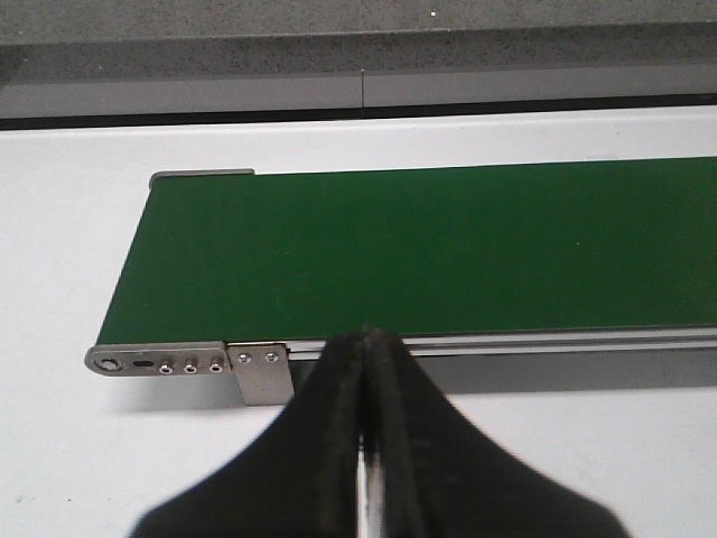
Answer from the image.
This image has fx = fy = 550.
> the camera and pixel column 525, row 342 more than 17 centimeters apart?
Yep.
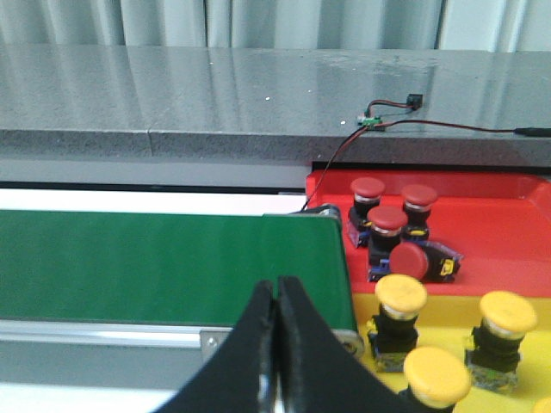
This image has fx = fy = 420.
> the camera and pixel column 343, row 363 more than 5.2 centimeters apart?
Yep.
